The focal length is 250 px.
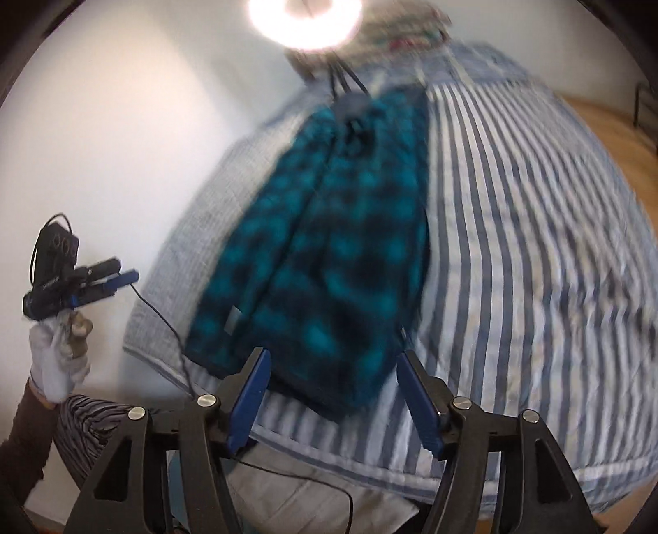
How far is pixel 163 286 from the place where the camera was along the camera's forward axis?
0.465 m

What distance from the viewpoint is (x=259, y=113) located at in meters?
0.806

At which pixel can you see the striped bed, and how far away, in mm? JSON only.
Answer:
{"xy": [534, 246], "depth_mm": 199}

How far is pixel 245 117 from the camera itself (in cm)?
75.5

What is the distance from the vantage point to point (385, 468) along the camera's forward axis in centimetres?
16.8

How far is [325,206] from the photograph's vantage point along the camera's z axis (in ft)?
1.003

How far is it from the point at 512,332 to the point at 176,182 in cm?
80.0

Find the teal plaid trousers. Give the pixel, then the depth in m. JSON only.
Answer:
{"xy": [329, 246], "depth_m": 0.269}

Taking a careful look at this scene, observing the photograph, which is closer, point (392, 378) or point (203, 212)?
point (392, 378)

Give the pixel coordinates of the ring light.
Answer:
[306, 16]

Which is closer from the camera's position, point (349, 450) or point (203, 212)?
point (349, 450)

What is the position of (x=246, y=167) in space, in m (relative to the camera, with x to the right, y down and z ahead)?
(-0.204, -0.286, 0.564)

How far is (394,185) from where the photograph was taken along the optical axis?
0.269 m

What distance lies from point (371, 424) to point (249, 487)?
0.360 m

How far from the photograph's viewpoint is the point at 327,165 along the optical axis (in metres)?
0.368

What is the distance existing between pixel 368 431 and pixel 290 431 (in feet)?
0.256

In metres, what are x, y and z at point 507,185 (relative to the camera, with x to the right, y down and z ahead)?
(0.224, -0.120, 0.242)

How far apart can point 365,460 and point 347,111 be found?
607 millimetres

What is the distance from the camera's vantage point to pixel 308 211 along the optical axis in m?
0.322
